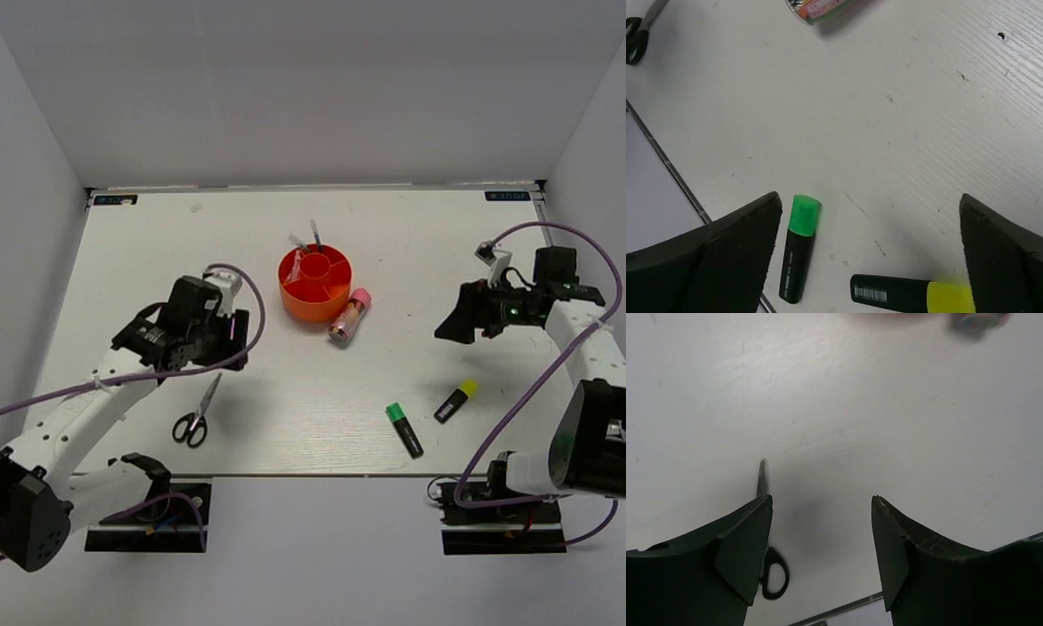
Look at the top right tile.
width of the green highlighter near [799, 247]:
25 millimeters
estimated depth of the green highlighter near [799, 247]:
311 millimeters
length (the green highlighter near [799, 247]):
105 millimeters
